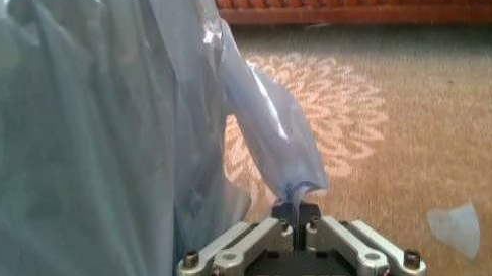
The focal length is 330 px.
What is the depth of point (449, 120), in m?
0.525
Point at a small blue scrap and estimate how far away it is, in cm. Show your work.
Pixel: (455, 225)
Edges: (435, 236), (480, 229)
Apparent size = √((480 − 435)² + (236 − 229)²) = 46 px
Real size ≈ 5.0 cm
Depth = focal length × real size / apparent size = 330 × 5.0 / 46 = 35.9 cm
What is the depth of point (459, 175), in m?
0.431
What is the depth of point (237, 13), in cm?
73.8
